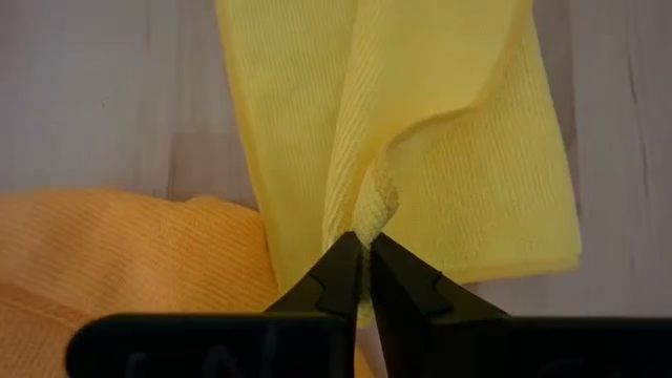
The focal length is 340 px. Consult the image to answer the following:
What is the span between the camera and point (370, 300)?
100 mm

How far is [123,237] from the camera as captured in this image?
0.369 ft

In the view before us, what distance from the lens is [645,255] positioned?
146mm

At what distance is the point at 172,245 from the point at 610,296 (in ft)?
0.582

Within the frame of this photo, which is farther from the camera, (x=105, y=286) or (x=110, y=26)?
(x=110, y=26)

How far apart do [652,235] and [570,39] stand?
0.307ft

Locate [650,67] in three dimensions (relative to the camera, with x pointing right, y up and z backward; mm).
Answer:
(139, 56, -151)

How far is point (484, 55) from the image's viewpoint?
0.141 meters

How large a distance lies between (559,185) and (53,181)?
219 millimetres

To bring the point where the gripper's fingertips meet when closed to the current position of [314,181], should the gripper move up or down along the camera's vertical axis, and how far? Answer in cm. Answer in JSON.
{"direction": "up", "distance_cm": 2.4}

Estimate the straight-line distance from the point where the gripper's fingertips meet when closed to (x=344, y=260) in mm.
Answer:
29

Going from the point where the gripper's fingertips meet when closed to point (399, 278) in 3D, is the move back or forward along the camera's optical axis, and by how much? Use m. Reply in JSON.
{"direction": "back", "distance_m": 0.035}

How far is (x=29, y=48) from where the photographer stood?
156 millimetres

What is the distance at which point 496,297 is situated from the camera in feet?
0.479

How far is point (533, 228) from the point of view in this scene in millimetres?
135

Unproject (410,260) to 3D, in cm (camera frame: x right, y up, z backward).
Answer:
(1.7, -1.7, -8.2)

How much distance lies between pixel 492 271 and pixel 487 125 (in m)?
0.059

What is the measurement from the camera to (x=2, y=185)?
15.2cm

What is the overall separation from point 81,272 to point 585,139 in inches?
8.07

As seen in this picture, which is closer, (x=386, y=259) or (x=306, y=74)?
(x=386, y=259)

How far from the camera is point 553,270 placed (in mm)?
139

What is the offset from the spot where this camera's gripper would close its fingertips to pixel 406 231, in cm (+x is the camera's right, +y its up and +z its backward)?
(1.6, 0.4, -2.3)

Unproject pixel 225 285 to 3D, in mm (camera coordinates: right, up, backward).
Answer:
(-38, -31, -114)

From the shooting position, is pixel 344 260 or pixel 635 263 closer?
pixel 344 260

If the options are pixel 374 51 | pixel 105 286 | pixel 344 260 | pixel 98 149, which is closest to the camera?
pixel 344 260

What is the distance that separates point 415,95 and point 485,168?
0.041 metres

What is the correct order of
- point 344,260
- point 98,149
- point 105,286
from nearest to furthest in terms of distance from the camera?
point 344,260, point 105,286, point 98,149
